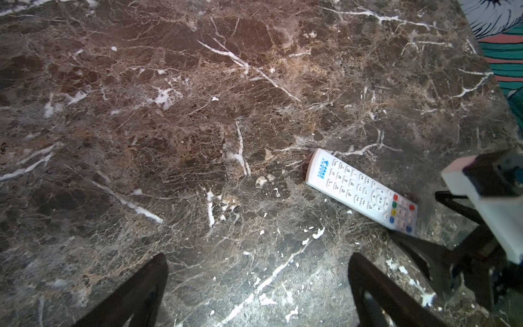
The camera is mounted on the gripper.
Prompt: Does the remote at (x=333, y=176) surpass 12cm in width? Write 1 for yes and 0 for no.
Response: 0

